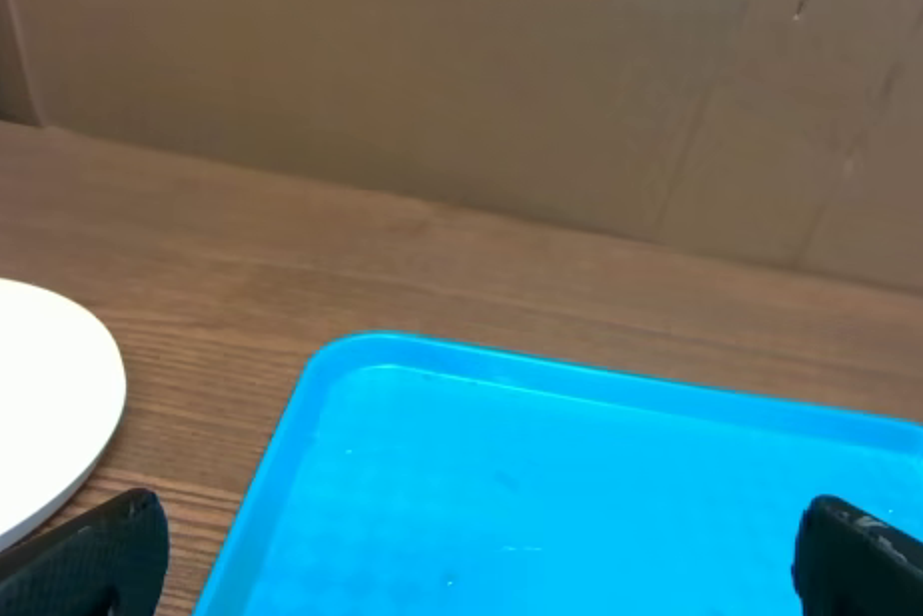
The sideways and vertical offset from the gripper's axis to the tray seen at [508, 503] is 1.2 centimetres to the right and 15.4 centimetres down.
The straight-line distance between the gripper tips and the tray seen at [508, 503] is 22.6 centimetres.
